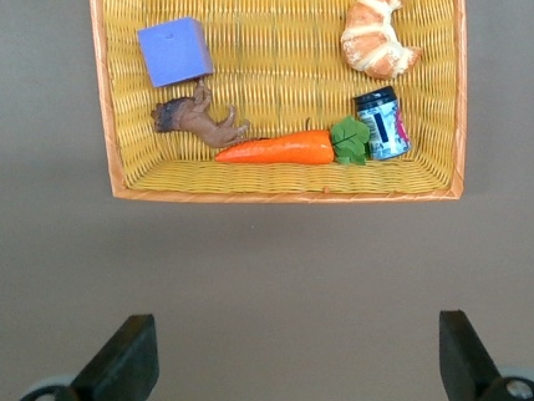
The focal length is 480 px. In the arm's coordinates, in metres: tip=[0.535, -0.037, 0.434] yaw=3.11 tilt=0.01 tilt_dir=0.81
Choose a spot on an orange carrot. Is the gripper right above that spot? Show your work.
Orange carrot: pixel (308, 147)
Spot straight below the gripper: (322, 152)
Offset right in the image ≈ -0.016 m
Offset up in the image ≈ 0.006 m
Image right, in the arm's axes = (cos(yaw), sin(yaw)) = (cos(3.11), sin(3.11)) = (-1.000, 0.032)
Image up, in the arm's axes = (-sin(yaw), cos(yaw)) = (-0.032, -1.000)
Move = offset right · image right + offset up · image up = -0.016 · (-1.000, 0.032) + 0.006 · (-0.032, -1.000) = (0.016, -0.007) m
New position = tip + move = (0.535, -0.037) + (0.016, -0.007) = (0.551, -0.044) m
Distance to move = √(0.016² + (-0.007)²) = 0.017 m
Lined up (within 0.02 m)? 0.017 < 0.02, so yes
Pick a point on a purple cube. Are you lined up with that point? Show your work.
Purple cube: pixel (174, 49)
Spot straight below the gripper: (322, 152)
Offset right in the image ≈ -0.152 m
Offset up in the image ≈ 0.116 m
Image right, in the arm's axes = (cos(yaw), sin(yaw)) = (cos(3.11), sin(3.11)) = (-1.000, 0.032)
Image up, in the arm's axes = (-sin(yaw), cos(yaw)) = (-0.032, -1.000)
Move = offset right · image right + offset up · image up = -0.152 · (-1.000, 0.032) + 0.116 · (-0.032, -1.000) = (0.148, -0.121) m
New position = tip + move = (0.535, -0.037) + (0.148, -0.121) = (0.683, -0.158) m
Distance to move = √(0.148² + (-0.121)²) = 0.191 m
Lined up (within 0.02 m)? 0.191 ≥ 0.02, so no
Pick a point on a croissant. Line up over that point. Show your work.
Croissant: pixel (374, 51)
Spot straight below the gripper: (322, 152)
Offset right in the image ≈ 0.058 m
Offset up in the image ≈ 0.113 m
Image right, in the arm's axes = (cos(yaw), sin(yaw)) = (cos(3.11), sin(3.11)) = (-1.000, 0.032)
Image up, in the arm's axes = (-sin(yaw), cos(yaw)) = (-0.032, -1.000)
Move = offset right · image right + offset up · image up = 0.058 · (-1.000, 0.032) + 0.113 · (-0.032, -1.000) = (-0.062, -0.111) m
New position = tip + move = (0.535, -0.037) + (-0.062, -0.111) = (0.473, -0.148) m
Distance to move = √((-0.062)² + (-0.111)²) = 0.127 m
Already lined up (within 0.02 m)? 0.127 ≥ 0.02, so no
